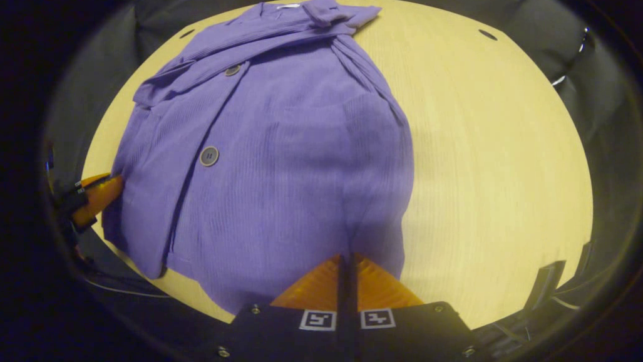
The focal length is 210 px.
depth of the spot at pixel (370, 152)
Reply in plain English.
The distance between the camera and the spot at pixel (370, 152) comes out to 5.9 inches.
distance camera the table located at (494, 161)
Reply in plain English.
From the viewpoint of this photo, the table located at (494, 161) is 5.7 inches away.
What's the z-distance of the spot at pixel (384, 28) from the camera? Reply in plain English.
From the viewpoint of this photo, the spot at pixel (384, 28) is 9.2 inches away.
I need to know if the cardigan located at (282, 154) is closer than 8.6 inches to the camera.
yes
